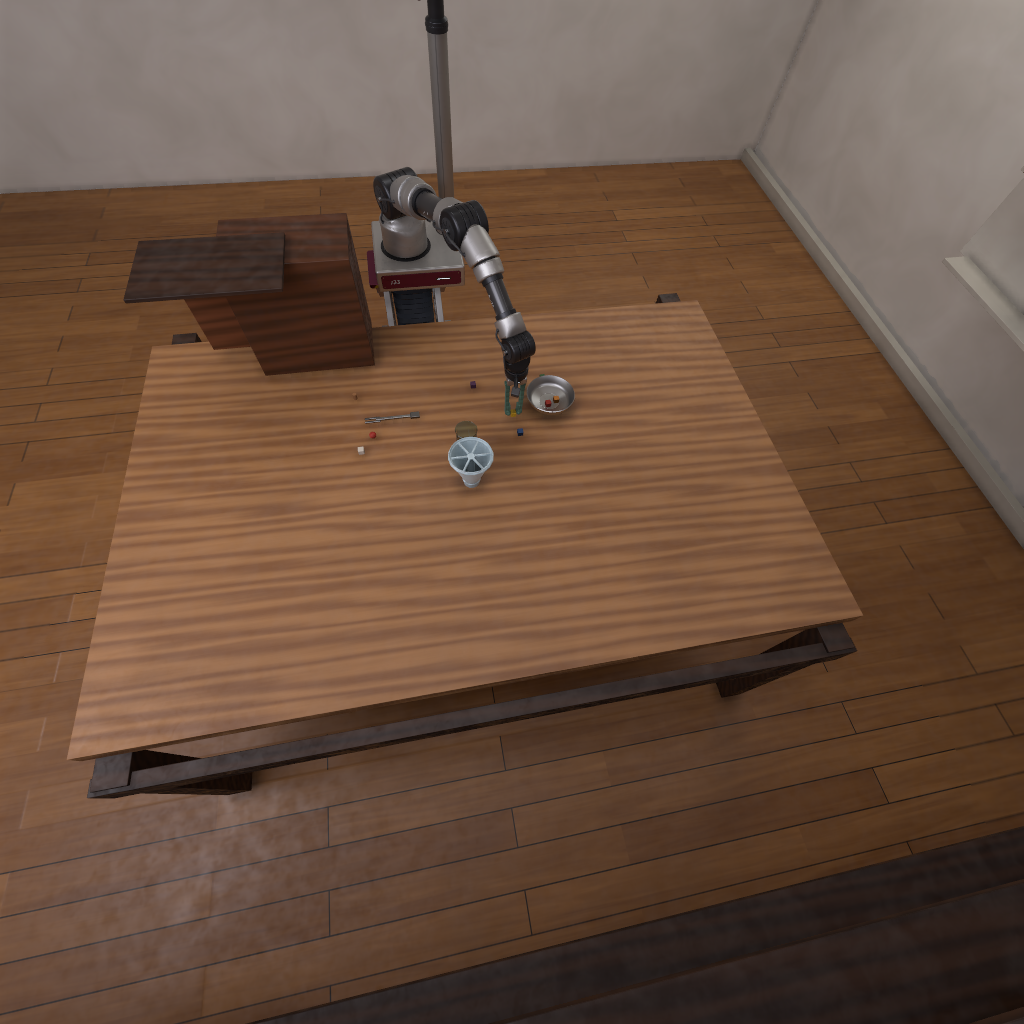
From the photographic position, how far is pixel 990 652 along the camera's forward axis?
2.199m

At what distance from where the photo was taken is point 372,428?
1.641 meters

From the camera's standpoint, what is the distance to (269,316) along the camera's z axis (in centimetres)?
153.2

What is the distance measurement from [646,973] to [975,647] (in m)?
2.046

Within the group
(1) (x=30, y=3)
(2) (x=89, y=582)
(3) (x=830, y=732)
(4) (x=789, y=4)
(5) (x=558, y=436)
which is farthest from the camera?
(4) (x=789, y=4)

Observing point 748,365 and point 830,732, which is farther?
point 748,365

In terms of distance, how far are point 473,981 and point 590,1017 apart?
41.0cm

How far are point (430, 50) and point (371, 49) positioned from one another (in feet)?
7.929

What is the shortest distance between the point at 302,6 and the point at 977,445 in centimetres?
438.6

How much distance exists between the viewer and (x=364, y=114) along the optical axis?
3.375 metres

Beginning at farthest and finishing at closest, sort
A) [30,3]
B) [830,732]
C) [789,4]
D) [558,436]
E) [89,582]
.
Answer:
[789,4] → [30,3] → [89,582] → [830,732] → [558,436]

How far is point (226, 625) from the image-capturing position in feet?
4.309

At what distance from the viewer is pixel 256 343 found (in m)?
1.606

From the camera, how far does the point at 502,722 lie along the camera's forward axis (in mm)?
1355

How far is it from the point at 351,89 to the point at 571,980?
4407 millimetres

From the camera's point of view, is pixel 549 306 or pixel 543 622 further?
pixel 549 306

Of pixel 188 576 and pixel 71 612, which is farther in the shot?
pixel 71 612

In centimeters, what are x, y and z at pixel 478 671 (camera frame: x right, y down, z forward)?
(-8.4, 40.0, 129.0)

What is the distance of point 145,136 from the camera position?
326.4 centimetres

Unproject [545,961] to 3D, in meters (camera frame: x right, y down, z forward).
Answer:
(0.074, 0.994, 1.139)

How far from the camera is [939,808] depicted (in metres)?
1.896

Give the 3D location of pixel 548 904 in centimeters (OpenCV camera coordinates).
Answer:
(12.0, 129.4, 169.7)

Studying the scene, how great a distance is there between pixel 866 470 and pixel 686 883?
2.115m
